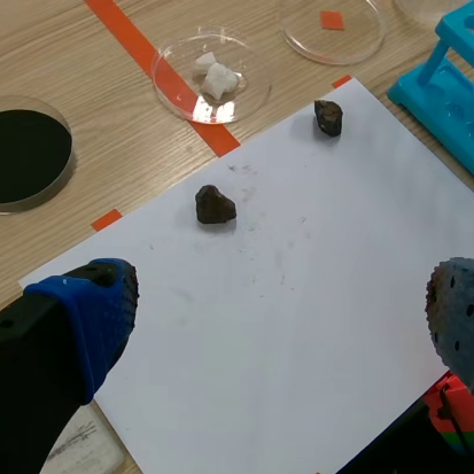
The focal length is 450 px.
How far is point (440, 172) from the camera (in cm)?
34.1
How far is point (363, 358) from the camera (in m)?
0.284
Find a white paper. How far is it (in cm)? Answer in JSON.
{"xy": [277, 288], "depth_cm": 29.6}
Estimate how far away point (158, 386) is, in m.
0.268
